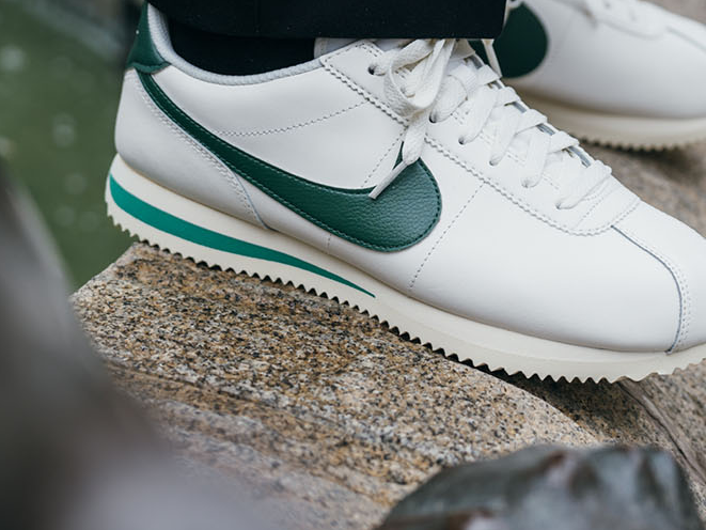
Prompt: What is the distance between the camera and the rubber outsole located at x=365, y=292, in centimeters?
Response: about 92.5 cm

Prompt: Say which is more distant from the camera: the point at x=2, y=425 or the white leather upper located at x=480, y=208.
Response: the white leather upper located at x=480, y=208

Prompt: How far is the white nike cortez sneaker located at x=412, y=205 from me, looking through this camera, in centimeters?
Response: about 90.8 cm

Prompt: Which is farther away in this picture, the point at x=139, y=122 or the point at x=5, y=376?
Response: the point at x=139, y=122

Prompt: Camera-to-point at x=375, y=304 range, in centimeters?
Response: about 92.3 cm

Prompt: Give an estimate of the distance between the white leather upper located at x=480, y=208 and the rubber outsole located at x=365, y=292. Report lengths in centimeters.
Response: about 6.0 cm

